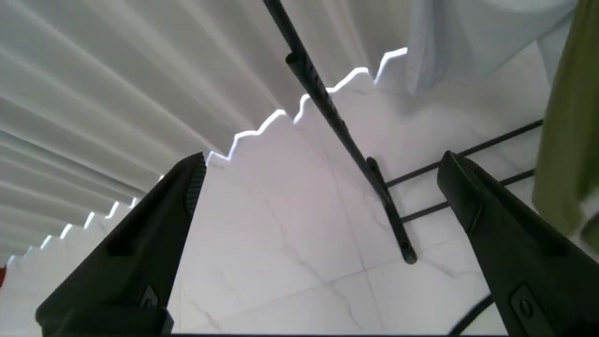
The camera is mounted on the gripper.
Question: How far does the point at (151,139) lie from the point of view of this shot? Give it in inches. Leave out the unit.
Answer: 55.0

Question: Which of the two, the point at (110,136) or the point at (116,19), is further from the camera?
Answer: point at (110,136)

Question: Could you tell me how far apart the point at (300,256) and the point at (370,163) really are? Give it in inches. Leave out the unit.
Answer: 17.4

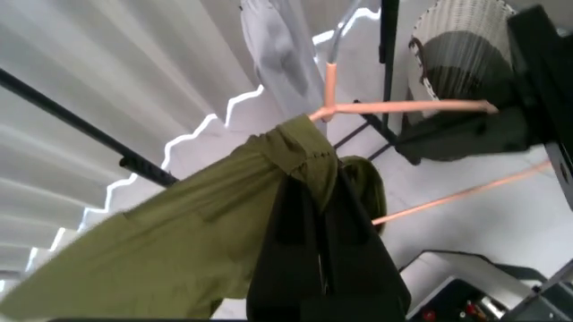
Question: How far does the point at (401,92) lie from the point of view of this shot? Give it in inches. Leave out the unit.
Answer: 52.9

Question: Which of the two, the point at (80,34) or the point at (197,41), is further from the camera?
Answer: point at (197,41)

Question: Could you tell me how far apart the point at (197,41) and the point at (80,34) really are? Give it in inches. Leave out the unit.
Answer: 15.8

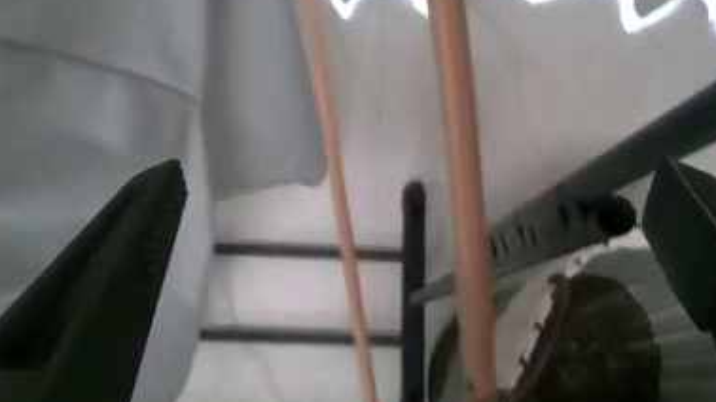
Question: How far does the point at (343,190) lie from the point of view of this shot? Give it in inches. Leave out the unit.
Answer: 42.5

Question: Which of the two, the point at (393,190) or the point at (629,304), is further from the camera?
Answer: point at (393,190)

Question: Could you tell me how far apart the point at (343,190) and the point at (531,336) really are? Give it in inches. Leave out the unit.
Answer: 21.4

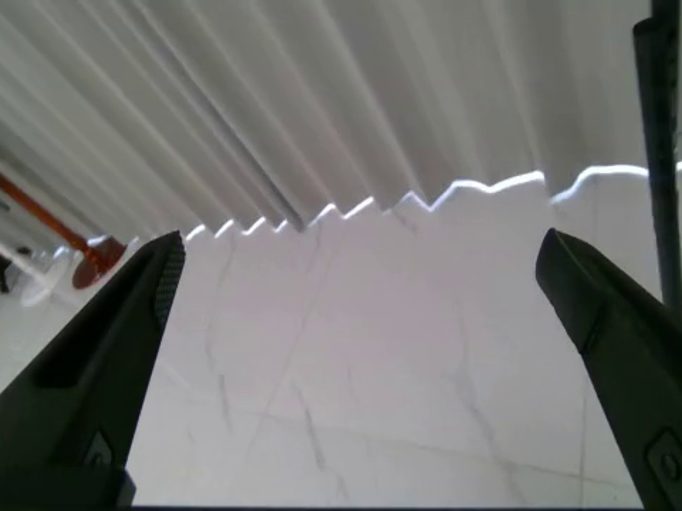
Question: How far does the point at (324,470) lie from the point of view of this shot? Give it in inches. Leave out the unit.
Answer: 43.6

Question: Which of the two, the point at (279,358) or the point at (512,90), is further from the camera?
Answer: point at (279,358)

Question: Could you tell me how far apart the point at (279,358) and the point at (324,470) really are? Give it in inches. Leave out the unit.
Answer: 16.2

